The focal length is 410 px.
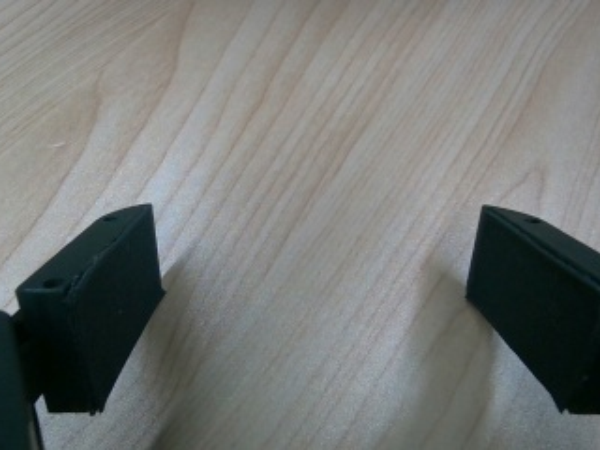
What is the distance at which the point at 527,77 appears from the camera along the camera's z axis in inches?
5.47

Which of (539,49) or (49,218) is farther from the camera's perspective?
(539,49)

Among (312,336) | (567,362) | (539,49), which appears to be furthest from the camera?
(539,49)

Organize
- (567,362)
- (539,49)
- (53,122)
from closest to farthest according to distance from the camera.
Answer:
(567,362) < (53,122) < (539,49)

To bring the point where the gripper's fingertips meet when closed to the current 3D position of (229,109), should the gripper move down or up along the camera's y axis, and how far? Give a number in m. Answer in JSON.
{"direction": "up", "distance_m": 0.044}

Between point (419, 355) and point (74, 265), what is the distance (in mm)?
76

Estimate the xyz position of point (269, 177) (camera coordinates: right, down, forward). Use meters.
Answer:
(-0.009, -0.014, 0.117)

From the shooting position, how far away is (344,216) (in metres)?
0.112

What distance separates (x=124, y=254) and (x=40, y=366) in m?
0.023

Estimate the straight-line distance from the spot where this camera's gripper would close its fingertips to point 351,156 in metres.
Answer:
0.031

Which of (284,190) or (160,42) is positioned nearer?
(284,190)

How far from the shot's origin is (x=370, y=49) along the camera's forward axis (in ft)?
0.465

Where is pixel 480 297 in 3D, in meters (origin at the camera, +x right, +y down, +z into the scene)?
(0.042, 0.017, 0.096)

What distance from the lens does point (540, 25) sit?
0.151 m

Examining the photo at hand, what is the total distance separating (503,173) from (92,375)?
116 mm

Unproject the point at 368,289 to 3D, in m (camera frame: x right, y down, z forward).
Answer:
(0.017, 0.016, 0.103)

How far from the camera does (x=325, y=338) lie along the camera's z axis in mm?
97

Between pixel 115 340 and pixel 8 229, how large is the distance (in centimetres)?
6.1

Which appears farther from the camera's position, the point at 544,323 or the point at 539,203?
the point at 539,203

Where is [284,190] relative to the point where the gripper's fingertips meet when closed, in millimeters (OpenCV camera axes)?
(-9, -17, 1)

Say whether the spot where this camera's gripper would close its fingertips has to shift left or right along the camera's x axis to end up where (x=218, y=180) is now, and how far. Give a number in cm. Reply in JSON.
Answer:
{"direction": "left", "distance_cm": 2.8}

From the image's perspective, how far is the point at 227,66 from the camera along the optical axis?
13.6cm

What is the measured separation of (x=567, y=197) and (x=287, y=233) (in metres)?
0.080

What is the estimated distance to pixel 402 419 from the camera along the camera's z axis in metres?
0.090

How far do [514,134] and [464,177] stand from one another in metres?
0.025

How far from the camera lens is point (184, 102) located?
0.128 meters

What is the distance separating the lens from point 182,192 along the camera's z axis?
114mm
